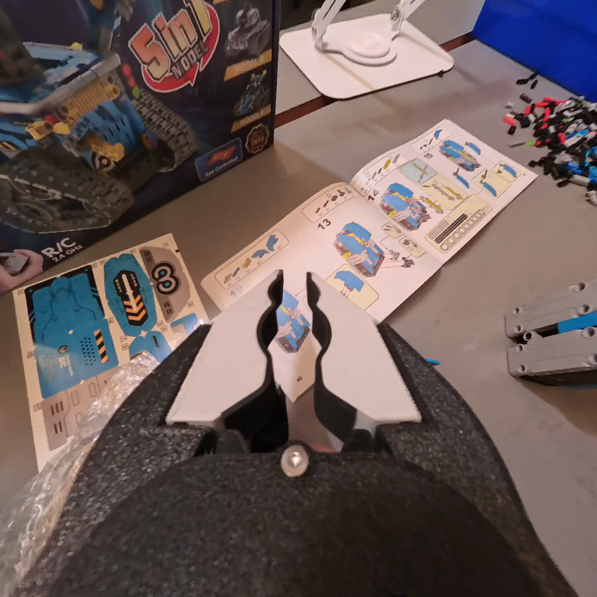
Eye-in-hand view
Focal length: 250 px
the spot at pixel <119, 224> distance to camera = 228 millimeters.
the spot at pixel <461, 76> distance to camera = 364 millimeters.
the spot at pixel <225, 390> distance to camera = 70 millimeters.
